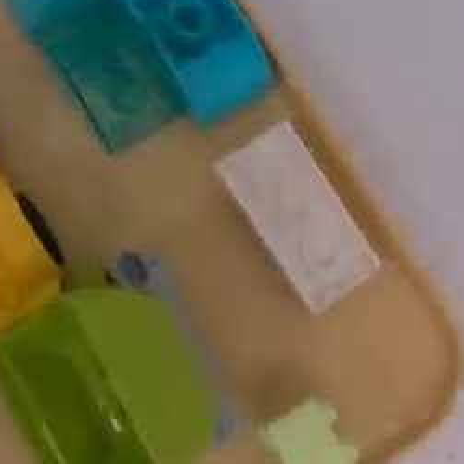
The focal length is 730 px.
Suppose the tiny pale green block near (314,451) and the green hollow block near (103,398) swapped positions. From the camera's view, which side of the tiny pale green block near (314,451) would the green hollow block near (103,398) sit on, left or right?
Answer: right
From the viewpoint of someone facing the lens, which side is the green hollow block near (103,398) on when compared to the tiny pale green block near (314,451), left or right?
Answer: right
Ranking the objects by how close they appear to the image's bottom edge, closest first, does the white block near (299,216) rank above the tiny pale green block near (314,451)?
Answer: no
